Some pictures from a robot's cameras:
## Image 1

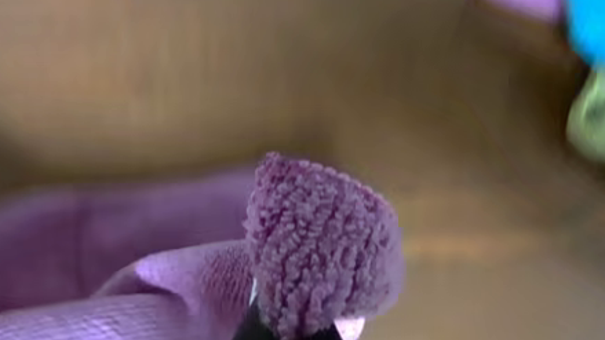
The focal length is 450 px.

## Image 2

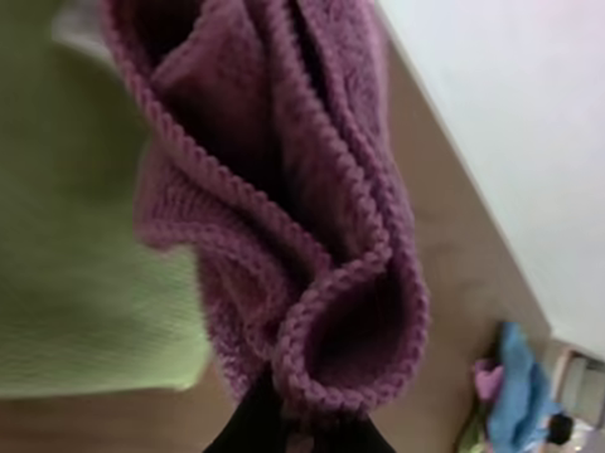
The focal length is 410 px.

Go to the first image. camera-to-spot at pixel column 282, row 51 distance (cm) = 28.9
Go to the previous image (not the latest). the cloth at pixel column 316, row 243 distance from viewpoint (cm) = 7.9
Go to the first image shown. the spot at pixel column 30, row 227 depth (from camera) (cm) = 25.3
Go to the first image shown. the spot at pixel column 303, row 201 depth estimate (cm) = 8.3
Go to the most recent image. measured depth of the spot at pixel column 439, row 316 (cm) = 42.6
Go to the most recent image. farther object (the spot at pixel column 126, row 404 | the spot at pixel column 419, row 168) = spot at pixel column 419, row 168
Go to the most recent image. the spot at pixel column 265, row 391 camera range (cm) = 7.1
